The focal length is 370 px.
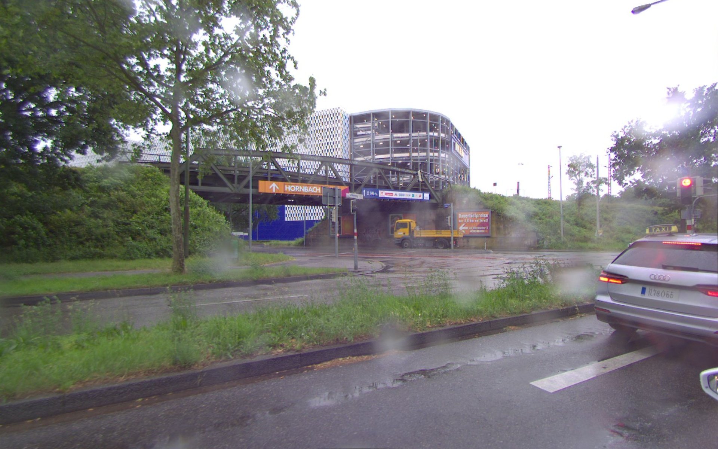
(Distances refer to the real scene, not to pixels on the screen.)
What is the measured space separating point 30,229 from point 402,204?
3527 cm

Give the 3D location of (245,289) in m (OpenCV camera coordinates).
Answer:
(-3.79, 1.94, 12.02)

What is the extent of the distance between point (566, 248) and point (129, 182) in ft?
122

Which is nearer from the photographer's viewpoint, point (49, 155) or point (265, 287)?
point (265, 287)

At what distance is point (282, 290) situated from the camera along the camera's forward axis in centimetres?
1280

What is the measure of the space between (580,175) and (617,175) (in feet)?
43.4

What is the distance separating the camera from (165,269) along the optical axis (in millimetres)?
12010

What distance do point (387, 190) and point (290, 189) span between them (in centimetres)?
1094

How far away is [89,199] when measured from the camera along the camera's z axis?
2340 cm

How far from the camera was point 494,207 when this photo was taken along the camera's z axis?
4043 cm

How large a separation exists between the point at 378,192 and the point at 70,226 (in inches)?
1021

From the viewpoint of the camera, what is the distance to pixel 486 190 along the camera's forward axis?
141 feet

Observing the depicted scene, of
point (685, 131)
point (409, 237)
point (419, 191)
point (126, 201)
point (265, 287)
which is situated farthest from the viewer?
point (685, 131)

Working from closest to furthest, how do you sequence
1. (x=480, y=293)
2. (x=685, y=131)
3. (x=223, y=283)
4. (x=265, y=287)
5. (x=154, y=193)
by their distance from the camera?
(x=480, y=293)
(x=223, y=283)
(x=265, y=287)
(x=154, y=193)
(x=685, y=131)

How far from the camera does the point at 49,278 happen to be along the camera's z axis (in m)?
11.2

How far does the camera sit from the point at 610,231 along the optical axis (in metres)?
41.7

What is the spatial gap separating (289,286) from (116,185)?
1814cm

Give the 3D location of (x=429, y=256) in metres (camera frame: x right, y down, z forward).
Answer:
(4.34, 1.83, 23.76)

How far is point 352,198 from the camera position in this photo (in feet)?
57.1

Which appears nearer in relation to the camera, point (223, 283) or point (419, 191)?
point (223, 283)

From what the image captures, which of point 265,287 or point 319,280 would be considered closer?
point 265,287

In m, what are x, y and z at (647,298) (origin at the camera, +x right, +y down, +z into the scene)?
(3.48, 0.83, 4.48)

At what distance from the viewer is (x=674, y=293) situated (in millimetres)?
4260
